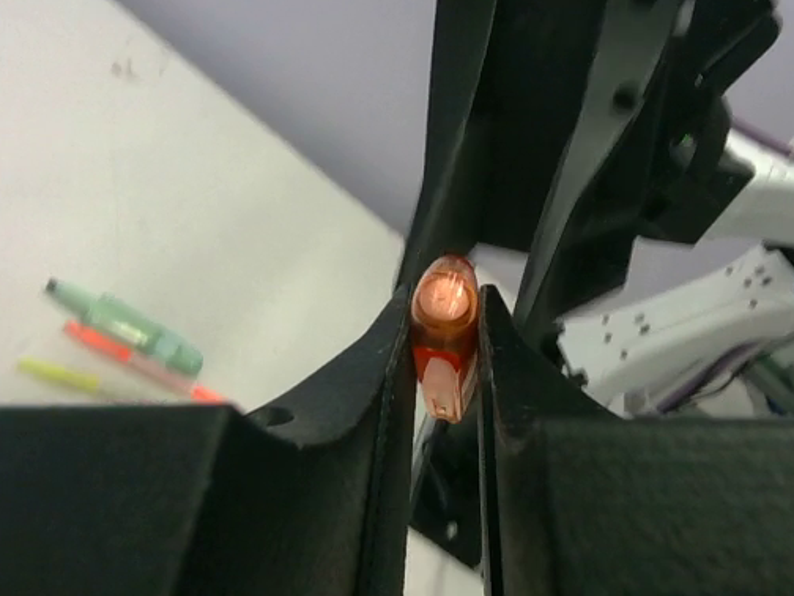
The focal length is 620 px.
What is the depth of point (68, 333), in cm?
40.0
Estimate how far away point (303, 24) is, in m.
0.717
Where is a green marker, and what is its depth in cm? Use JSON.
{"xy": [101, 312], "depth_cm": 41.4}
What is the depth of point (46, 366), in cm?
37.5
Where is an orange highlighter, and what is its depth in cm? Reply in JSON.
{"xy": [445, 300], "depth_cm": 12.6}
